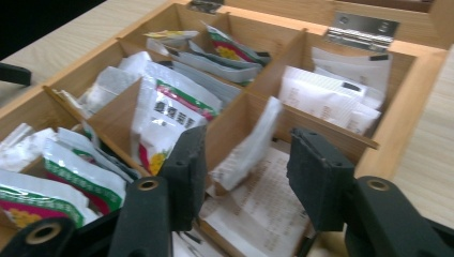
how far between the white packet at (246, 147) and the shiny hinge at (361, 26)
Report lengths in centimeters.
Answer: 11.4
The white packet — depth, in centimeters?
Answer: 10.6
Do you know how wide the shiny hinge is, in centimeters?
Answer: 1.8
